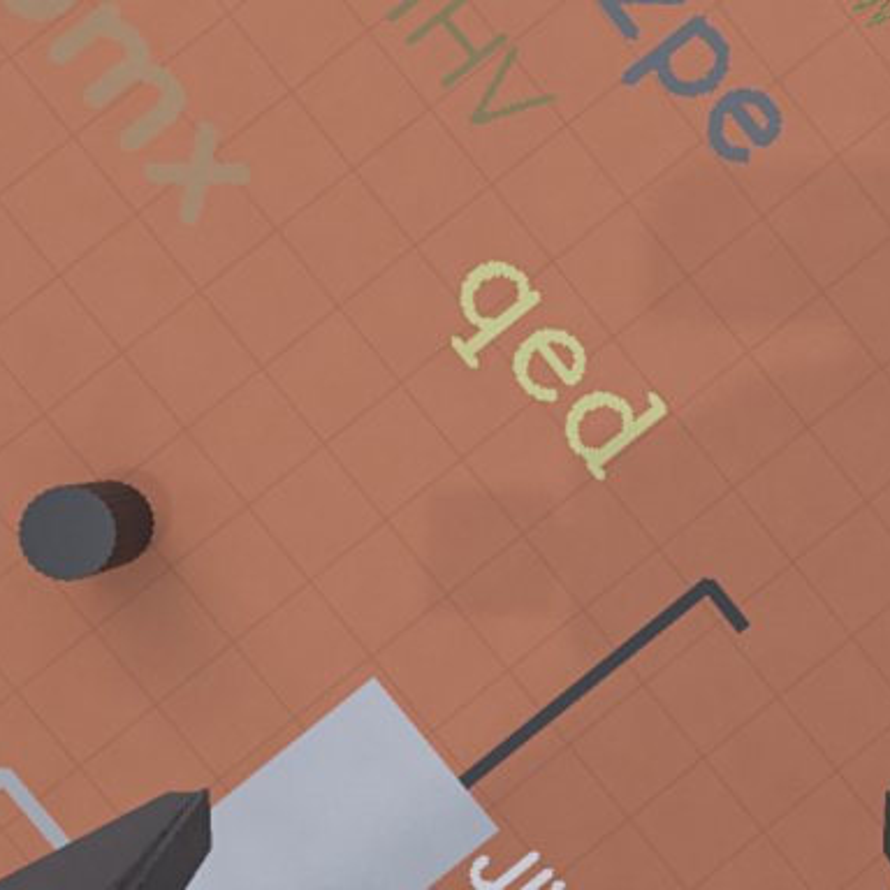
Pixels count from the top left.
Operator question: how far should I jog the arm left/right and up/down to center on the cap at (84, 529)? Give it in cm. Answer in a sentence.
For the TCP to aim directly at the cap at (84, 529), the required in-plane correction is 9.4 cm left and 1.2 cm up.
Project the fingertip-to-cap at (84, 529) vector onto the approach axis: how long is it? Give it in cm. Answer in a sentence.
The approach depth from the fingertips to the cap at (84, 529) is about 9.3 cm.
State the gripper-frame displacement from the fingertips to the point at (304, 130). Give it in cm. Answer in a sentence.
Getting the fingertips onto the point at (304, 130) requires moving 5.5 cm left, 9.7 cm up and 12.5 cm forward.
Which direction, left or right, aligns the end effector with the point at (691, 689)? Answer in a sentence.
Aligning the TCP with the point at (691, 689) requires a shift to the right.
Along the viewing direction, how far away is the point at (691, 689)? Give it in cm. Answer in a sentence.
In this image, the depth of the point at (691, 689) is roughly 22.1 cm.
